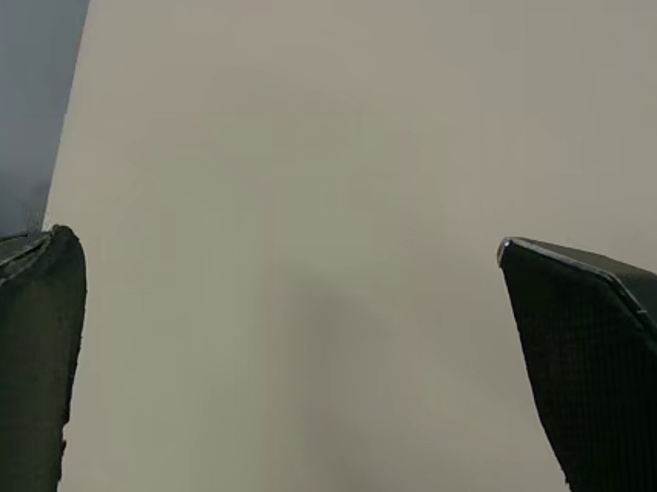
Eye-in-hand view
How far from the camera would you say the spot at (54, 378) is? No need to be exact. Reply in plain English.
About 8 centimetres.

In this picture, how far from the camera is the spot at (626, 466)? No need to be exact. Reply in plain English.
About 7 centimetres.

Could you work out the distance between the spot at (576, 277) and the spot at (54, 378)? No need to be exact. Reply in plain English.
7 centimetres or so.

